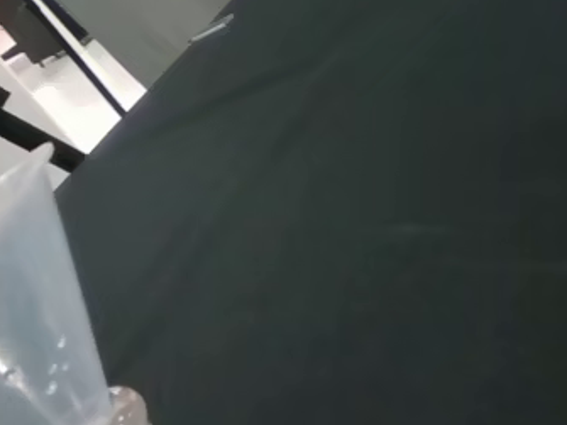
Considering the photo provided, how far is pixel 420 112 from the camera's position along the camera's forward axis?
1.455 ft

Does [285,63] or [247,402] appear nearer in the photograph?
[247,402]

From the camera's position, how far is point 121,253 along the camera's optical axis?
53.9cm

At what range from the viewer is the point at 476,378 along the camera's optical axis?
277 millimetres

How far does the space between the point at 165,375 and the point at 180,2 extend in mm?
1830

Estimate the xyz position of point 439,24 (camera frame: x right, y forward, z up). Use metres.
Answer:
(0.078, 0.516, 0.095)

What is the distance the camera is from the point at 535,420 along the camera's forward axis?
0.250 meters

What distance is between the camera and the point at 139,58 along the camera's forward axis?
7.501 feet

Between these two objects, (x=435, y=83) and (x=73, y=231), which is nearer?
(x=435, y=83)

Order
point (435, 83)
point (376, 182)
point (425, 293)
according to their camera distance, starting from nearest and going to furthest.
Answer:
point (425, 293) → point (376, 182) → point (435, 83)

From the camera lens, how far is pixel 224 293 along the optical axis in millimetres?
421

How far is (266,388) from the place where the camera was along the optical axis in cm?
34.2

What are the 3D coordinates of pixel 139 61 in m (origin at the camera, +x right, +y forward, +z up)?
(-0.314, 2.290, 0.331)

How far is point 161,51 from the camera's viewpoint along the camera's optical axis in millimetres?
2253

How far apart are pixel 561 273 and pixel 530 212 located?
0.130 feet

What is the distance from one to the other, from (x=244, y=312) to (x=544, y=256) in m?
0.134

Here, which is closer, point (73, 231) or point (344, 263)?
point (344, 263)

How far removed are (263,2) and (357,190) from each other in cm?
42.0

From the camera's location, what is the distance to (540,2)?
18.05 inches

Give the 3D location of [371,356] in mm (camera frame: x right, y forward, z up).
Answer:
(27, 317, -44)

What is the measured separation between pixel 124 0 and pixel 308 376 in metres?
1.979

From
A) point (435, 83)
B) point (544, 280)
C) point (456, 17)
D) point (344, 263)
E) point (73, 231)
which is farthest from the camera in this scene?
point (73, 231)

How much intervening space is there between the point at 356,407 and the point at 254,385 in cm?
5.6
